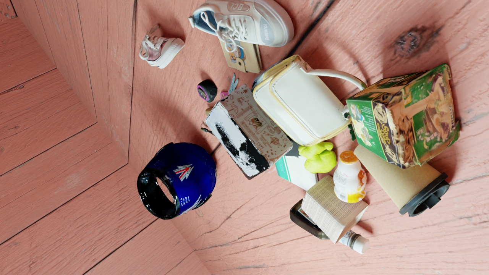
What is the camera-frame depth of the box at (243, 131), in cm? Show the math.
Edges: (220, 99), (272, 165)
Real span across the line of sight ≈ 19.8 cm
Span in the image = √((272 - 220)² + (165 - 99)²) = 84 px
Focal length ≈ 350 px
Depth = focal length × real span / span in the image = 350 × 19.8 / 84 = 82.5 cm
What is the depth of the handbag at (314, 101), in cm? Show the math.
Edges: (254, 80), (350, 122)
Real span across the line of sight ≈ 18.6 cm
Span in the image = √((350 - 254)² + (122 - 80)²) = 105 px
Depth = focal length × real span / span in the image = 350 × 18.6 / 105 = 62.0 cm
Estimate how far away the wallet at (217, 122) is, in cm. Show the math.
Edges: (217, 105), (217, 136)
Real span across the line of sight ≈ 9.2 cm
Span in the image = 136 - 105 = 31 px
Depth = focal length × real span / span in the image = 350 × 9.2 / 31 = 103.9 cm
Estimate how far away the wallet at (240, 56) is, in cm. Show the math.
Edges: (219, 40), (260, 72)
Real span across the line of sight ≈ 11.4 cm
Span in the image = √((260 - 219)² + (72 - 40)²) = 52 px
Depth = focal length × real span / span in the image = 350 × 11.4 / 52 = 76.7 cm
